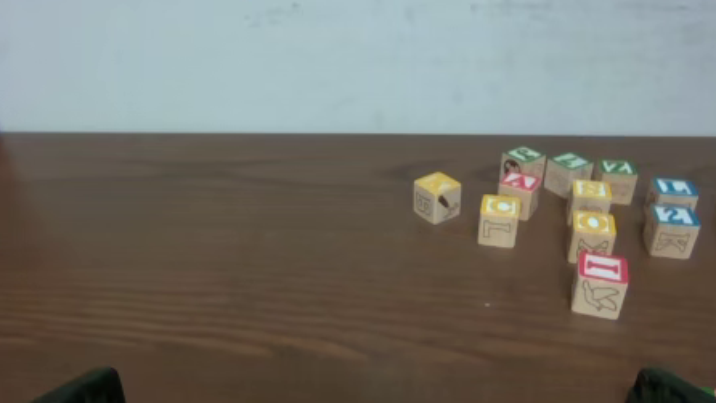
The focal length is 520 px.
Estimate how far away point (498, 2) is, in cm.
53.9
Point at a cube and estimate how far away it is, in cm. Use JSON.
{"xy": [601, 276], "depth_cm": 33.5}
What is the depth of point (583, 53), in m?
0.56
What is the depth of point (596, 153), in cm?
55.7
